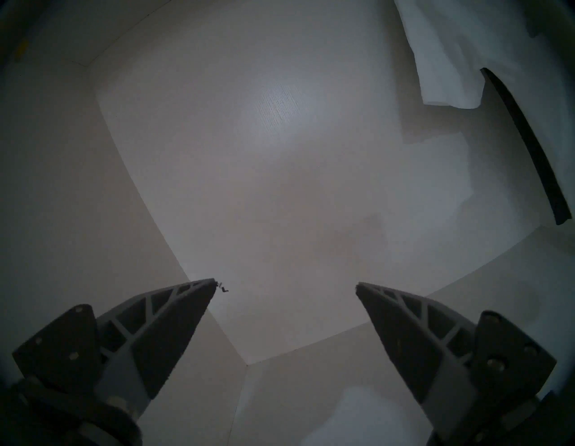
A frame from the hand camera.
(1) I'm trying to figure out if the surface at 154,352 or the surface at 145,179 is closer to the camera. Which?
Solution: the surface at 154,352
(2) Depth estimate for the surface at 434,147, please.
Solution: Estimated at 17.9 inches.
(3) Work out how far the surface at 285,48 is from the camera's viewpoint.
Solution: The surface at 285,48 sits about 16.5 inches away.
